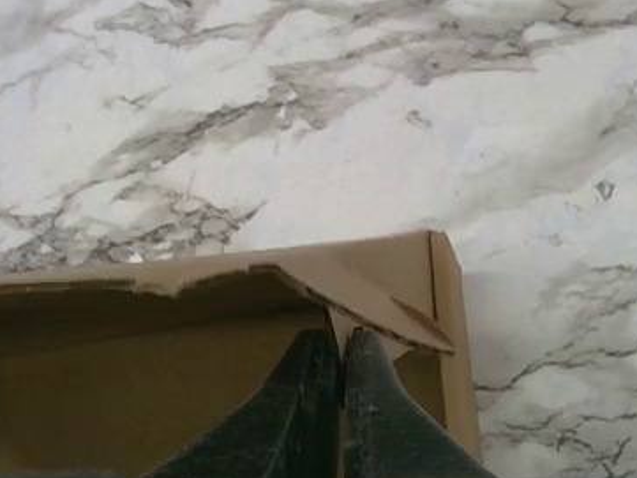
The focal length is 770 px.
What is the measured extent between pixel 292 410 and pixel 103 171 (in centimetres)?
27.2

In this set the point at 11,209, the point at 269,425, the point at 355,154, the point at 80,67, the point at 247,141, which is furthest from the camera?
the point at 80,67

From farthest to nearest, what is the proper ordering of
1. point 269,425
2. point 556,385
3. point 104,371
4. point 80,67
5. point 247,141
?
1. point 80,67
2. point 247,141
3. point 104,371
4. point 556,385
5. point 269,425

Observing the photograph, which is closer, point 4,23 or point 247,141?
point 247,141

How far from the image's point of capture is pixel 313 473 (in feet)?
0.318

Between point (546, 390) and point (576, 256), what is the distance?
4.8 centimetres

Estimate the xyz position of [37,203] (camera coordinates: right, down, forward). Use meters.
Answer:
(-0.126, -0.016, 0.355)

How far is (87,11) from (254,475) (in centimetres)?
37.9

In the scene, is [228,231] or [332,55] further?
[332,55]

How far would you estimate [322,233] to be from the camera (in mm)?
294

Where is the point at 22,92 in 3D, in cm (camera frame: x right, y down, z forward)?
(-14.9, -7.4, 39.8)

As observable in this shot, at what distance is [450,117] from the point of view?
0.298m

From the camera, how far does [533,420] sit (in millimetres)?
233

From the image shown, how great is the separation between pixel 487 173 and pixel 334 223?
0.061 m

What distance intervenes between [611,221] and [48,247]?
23.3cm

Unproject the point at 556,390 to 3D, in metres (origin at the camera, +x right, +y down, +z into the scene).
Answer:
(0.075, 0.047, 0.235)

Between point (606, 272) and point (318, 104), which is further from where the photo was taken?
point (318, 104)

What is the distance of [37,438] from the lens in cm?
27.7

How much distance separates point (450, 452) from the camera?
8.6cm

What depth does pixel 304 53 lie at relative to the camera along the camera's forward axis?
0.342m

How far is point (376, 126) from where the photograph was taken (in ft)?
1.012

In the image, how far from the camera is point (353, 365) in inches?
4.84

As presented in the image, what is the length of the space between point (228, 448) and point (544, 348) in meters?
0.175
